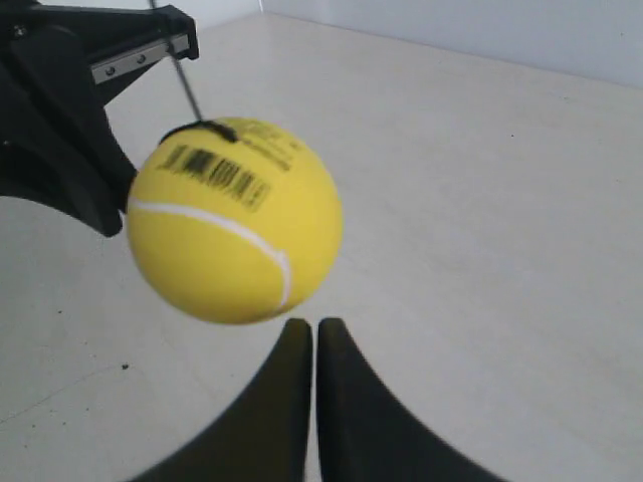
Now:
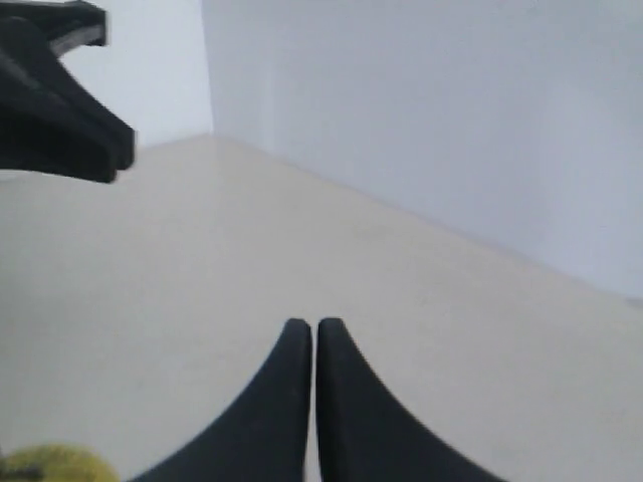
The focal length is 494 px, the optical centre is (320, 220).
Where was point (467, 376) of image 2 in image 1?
[562, 201]
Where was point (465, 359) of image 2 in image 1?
[560, 186]
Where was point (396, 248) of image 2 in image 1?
[475, 91]
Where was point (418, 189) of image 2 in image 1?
[499, 24]
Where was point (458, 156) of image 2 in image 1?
out of view
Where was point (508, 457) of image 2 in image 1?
[613, 270]
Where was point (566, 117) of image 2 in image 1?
out of view
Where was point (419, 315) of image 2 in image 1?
[504, 150]
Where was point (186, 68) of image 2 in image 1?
out of view
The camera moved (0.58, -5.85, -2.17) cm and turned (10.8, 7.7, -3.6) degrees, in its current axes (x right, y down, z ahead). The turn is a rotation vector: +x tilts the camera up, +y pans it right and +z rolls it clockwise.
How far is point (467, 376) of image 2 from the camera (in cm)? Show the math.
Match in image 1: (562, 201)
Lens distortion: small
Without the rotation = (562, 201) rotated by (-10.8, -7.7, 3.6) degrees = (485, 306)
Disparity in y = 306 - 376 = -70 px
Pixels from centre = 306 - 220 = 86 px
Depth = (focal length · move down - pixels from centre · move ahead) / disparity = (494 · (-5.85) - 86 · (-2.17)) / (-70) = (-2889.9 - (-186.62)) / (-70) = -2703.28 / (-70) = 38.6 cm
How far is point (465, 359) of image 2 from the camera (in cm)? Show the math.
Match in image 1: (560, 186)
Lens distortion: small
Without the rotation = (560, 186) rotated by (-10.8, -7.7, 3.6) degrees = (483, 291)
Disparity in y = 291 - 359 = -68 px
Pixels from centre = 291 - 220 = 71 px
Depth = (focal length · move down - pixels from centre · move ahead) / disparity = (494 · (-5.85) - 71 · (-2.17)) / (-68) = (-2889.9 - (-154.07)) / (-68) = -2735.83 / (-68) = 40.2 cm
